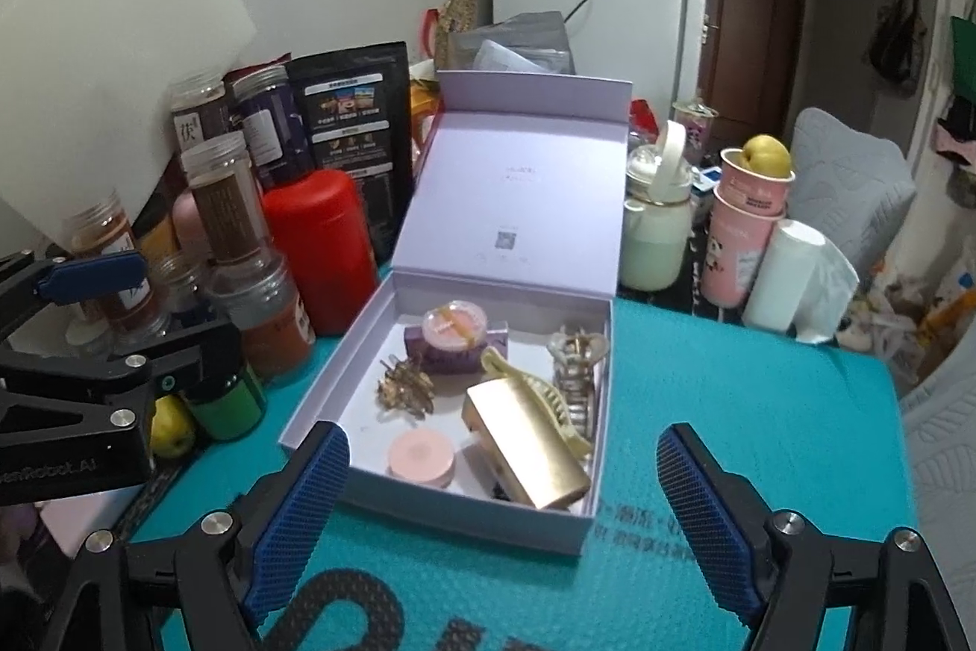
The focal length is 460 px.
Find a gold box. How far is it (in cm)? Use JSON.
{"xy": [535, 469], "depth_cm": 28.3}
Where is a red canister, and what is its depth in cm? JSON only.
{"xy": [316, 216], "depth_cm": 38.9}
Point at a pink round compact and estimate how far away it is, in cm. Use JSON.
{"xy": [419, 455], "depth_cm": 32.2}
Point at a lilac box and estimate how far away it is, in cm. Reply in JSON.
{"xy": [514, 213], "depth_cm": 46.0}
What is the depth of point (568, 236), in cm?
44.4
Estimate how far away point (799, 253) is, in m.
0.404
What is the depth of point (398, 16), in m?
0.755
